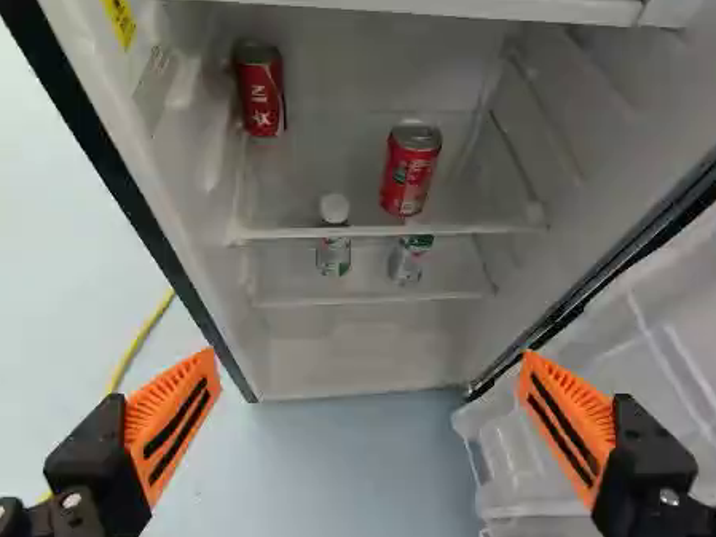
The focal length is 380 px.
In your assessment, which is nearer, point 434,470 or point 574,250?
point 574,250

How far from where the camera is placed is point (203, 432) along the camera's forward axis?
0.679m

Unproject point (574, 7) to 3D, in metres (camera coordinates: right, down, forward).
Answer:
(0.158, -0.191, 0.274)

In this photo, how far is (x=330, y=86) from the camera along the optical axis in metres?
0.586

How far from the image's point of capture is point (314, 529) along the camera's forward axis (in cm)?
61.1

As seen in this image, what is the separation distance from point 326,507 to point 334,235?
18.81 inches

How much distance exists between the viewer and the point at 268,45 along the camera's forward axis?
1.570 ft

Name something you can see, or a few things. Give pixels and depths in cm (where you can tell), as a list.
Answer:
- open fridge (321, 346): 74.8 cm
- white-capped bottle (335, 246)
- smaller-looking can (409, 263): 57.0 cm

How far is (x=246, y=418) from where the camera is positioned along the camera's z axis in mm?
700

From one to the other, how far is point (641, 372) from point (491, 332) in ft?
1.160

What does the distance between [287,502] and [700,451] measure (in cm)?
58.9

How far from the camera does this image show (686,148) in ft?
0.964

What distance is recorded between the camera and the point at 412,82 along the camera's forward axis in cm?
59.1

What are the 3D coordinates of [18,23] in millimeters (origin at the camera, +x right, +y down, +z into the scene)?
(-158, -114, 180)

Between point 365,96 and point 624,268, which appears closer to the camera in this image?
point 624,268

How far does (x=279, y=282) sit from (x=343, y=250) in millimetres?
109

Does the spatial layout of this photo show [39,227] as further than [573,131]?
Yes

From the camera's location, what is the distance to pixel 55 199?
0.957 meters
